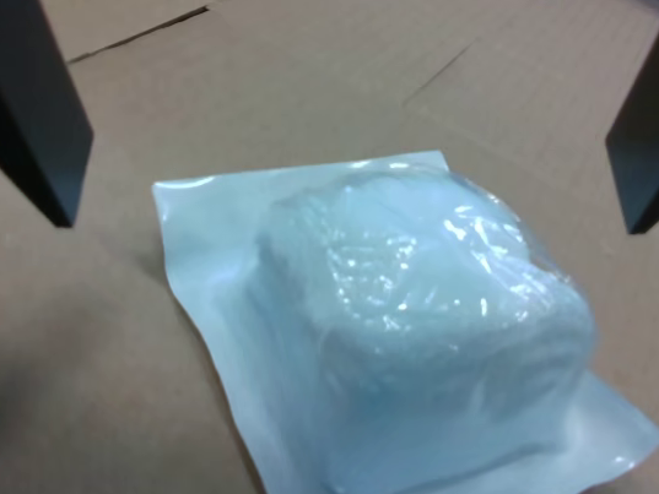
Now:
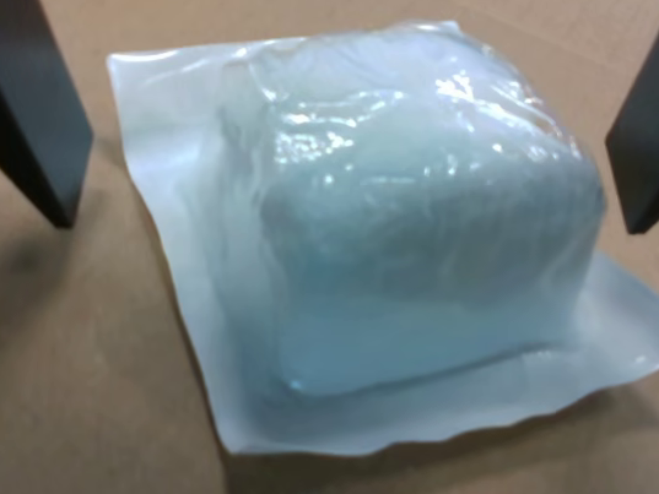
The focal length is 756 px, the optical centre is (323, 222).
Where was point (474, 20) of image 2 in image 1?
[458, 143]
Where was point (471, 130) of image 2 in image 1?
[492, 274]
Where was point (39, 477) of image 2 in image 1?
out of view
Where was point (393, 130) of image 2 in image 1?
[427, 272]
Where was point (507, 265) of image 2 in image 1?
[520, 391]
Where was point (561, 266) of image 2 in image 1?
[560, 391]
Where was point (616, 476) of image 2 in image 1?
out of view
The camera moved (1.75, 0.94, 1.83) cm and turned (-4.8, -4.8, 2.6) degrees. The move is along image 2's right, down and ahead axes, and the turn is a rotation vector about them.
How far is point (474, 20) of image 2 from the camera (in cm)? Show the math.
In image 1: (458, 143)
Lens distortion: small
With the camera's turn undone = (458, 143) rotated by (4.8, 4.8, -2.6) degrees = (521, 68)
Disparity in y = 68 - 20 = 48 px
Pixels from centre = 68 - 222 = -154 px
Depth = (focal length × move down - pixels from centre × move ahead) / disparity = (756 × 0.94 - (-154) × 1.83) / 48 = (710.64 - (-281.82)) / 48 = 992.46 / 48 = 20.7 cm
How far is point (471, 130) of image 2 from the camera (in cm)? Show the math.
In image 1: (492, 274)
Lens distortion: small
With the camera's turn undone = (492, 274) rotated by (4.8, 4.8, -2.6) degrees = (560, 202)
Disparity in x = 560 - 471 = 89 px
Pixels from centre = 560 - 323 = 237 px
Depth = (focal length × move right - pixels from centre × move ahead) / disparity = (756 × 1.75 - 237 × 1.83) / 89 = (1323 - 433.71) / 89 = 889.29 / 89 = 10.0 cm
